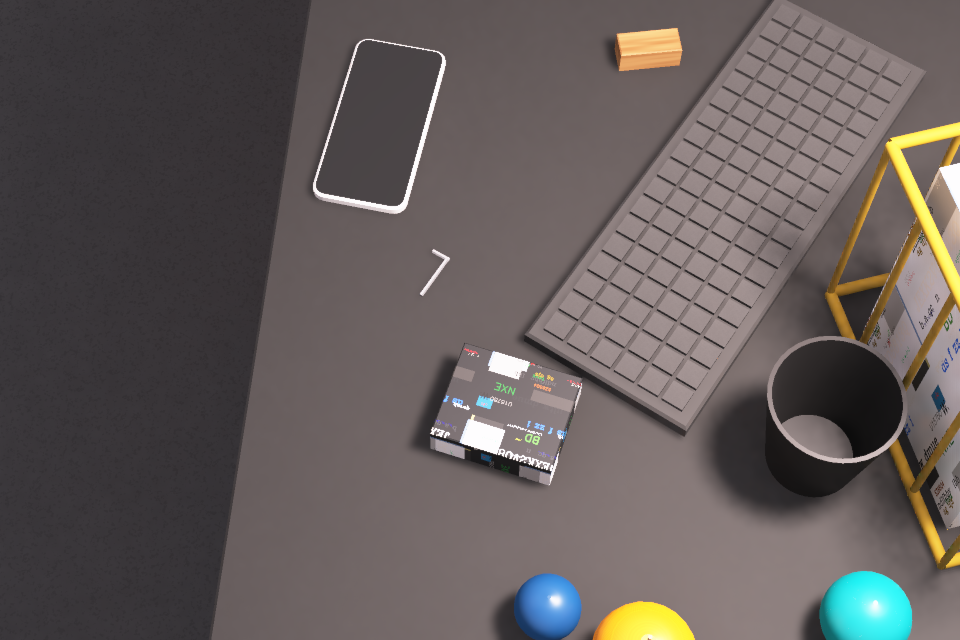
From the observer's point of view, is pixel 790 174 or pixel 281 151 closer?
pixel 790 174

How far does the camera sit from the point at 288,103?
2086 mm

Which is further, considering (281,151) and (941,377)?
(281,151)

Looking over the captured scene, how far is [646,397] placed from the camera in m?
1.117

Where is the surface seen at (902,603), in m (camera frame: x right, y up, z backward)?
(0.260, -0.175, -1.014)

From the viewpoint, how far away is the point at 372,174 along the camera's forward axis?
120.4 cm

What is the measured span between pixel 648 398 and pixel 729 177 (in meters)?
0.188

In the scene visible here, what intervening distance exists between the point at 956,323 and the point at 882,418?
0.094 m

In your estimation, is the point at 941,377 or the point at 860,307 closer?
the point at 941,377

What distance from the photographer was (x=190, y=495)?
6.039 feet

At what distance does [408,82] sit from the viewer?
1.242m

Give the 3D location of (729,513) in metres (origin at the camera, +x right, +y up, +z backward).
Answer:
(0.166, -0.129, -1.093)

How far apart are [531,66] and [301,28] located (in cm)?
94.0

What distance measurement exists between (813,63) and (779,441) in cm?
34.6

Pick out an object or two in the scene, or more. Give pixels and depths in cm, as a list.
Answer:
- block (648, 49): 124.3 cm
- ball (865, 609): 100.6 cm

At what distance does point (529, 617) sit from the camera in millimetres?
1023

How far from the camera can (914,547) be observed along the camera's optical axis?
42.65 inches

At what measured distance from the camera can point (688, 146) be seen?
1207 mm
